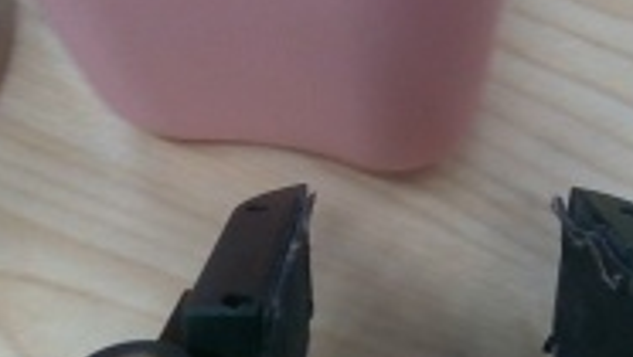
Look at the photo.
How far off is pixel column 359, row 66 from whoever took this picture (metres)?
Estimated at 0.101m.
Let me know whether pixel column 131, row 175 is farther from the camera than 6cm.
yes
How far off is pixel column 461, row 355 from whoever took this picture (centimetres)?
11.3cm.
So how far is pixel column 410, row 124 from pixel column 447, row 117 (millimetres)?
~7mm
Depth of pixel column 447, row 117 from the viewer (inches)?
The camera is 4.5in from pixel column 447, row 117.
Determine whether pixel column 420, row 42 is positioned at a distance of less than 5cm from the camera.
no
